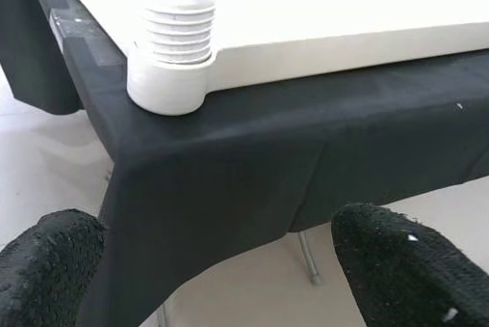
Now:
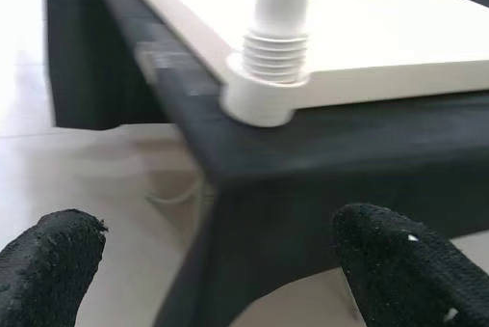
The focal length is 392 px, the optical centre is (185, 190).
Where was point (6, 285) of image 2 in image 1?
on the gripper
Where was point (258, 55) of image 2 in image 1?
[159, 30]
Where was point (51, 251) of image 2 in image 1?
on the gripper
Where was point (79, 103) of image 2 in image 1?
[26, 82]
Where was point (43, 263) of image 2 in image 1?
on the gripper
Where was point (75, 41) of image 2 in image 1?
[15, 16]
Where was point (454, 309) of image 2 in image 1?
on the gripper
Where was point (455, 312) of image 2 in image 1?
on the gripper
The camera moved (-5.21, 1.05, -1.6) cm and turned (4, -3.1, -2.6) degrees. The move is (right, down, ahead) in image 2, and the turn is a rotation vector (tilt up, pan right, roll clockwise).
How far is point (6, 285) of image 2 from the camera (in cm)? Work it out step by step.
Match in image 1: it moves with the camera, so can't triangulate
Estimated depth ≈ 6.5 cm
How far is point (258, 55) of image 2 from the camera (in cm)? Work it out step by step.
Match in image 1: (159, 30)
Lens distortion: small
Corrected for the turn = (159, 30) rotated by (-4, 3.1, 2.6) degrees = (187, 61)
Shift in x = 187 - 258 = -71 px
Pixels from centre = 187 - 185 = 2 px
Depth = (focal length · move right - pixels from centre · move ahead) / shift = (392 · (-5.21) - 2 · (-1.6)) / (-71) = (-2042.32 - (-3.2)) / (-71) = -2039.12 / (-71) = 28.7 cm
